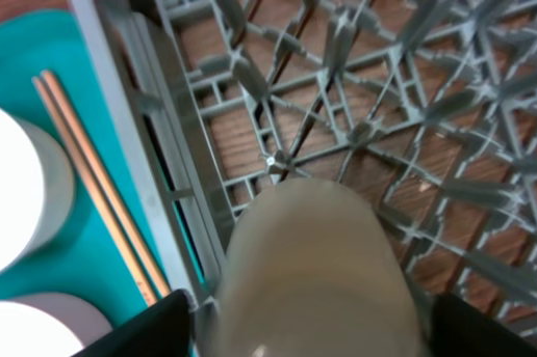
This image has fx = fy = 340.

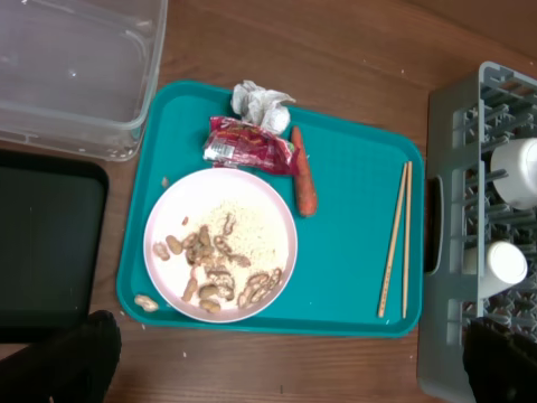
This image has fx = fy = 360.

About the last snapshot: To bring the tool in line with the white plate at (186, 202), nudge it left.
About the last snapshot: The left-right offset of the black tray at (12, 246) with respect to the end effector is 30.1 centimeters left.
